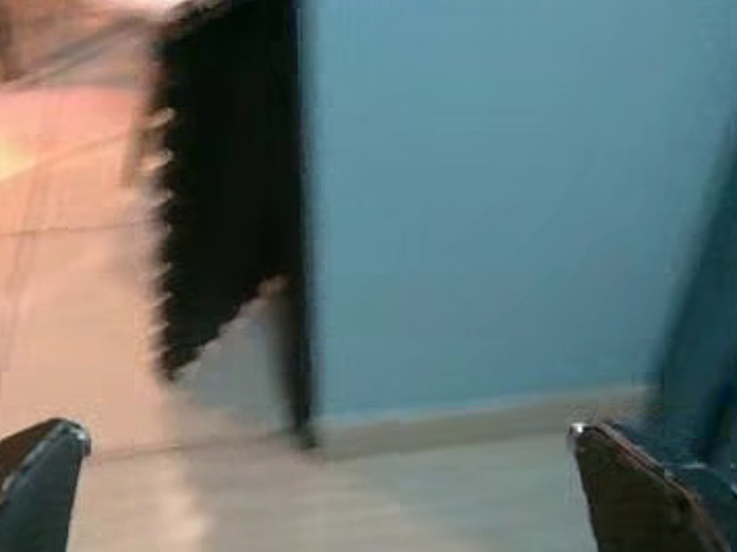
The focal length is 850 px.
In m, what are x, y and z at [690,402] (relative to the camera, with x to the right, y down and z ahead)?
(0.389, 0.156, 1.081)

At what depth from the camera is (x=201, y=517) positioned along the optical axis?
1.017m

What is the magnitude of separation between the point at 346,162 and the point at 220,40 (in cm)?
18.7

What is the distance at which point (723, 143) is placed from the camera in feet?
3.071

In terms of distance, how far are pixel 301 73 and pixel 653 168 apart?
1.294 ft

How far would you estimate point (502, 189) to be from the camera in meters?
0.919

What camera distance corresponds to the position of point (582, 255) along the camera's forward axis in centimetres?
99.4

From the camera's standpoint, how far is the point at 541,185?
0.925 meters

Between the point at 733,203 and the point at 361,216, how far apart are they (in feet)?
1.309

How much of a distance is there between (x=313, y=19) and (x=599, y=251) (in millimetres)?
431

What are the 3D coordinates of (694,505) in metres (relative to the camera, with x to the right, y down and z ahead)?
(0.032, 0.023, 0.086)

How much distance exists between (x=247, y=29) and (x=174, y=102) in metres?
0.116

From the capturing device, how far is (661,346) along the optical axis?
1118 mm

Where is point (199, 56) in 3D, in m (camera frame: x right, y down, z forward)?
(-0.177, -0.228, 0.875)

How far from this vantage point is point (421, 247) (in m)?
0.951

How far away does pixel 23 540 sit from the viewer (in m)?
0.083

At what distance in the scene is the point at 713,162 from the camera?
0.947 metres
